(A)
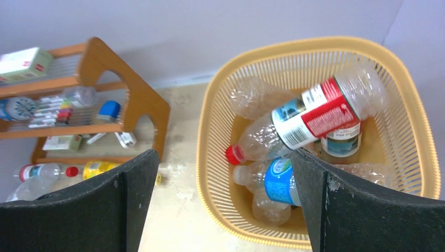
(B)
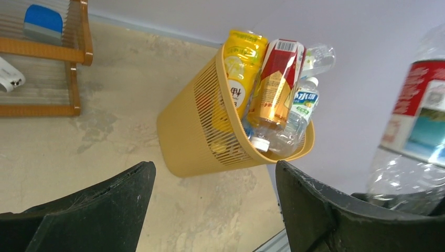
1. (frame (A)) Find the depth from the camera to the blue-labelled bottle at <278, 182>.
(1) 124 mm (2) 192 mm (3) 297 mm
3
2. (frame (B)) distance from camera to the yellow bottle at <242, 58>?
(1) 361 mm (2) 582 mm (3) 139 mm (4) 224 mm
1
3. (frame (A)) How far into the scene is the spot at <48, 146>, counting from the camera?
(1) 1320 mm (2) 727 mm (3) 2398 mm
2
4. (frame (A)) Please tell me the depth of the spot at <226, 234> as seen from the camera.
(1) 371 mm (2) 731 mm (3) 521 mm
3
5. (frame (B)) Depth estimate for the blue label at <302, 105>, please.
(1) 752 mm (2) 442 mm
2
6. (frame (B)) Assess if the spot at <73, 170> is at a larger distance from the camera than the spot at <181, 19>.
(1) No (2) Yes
1
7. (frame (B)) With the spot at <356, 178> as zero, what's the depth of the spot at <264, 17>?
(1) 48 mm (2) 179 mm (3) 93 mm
2
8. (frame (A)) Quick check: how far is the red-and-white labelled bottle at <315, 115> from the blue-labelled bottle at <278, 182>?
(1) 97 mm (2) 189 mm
1
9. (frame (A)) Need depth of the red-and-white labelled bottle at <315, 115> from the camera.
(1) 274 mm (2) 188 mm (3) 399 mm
1
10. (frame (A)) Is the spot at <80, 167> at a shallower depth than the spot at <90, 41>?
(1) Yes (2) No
2
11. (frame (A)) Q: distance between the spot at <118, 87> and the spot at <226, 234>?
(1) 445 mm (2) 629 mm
1
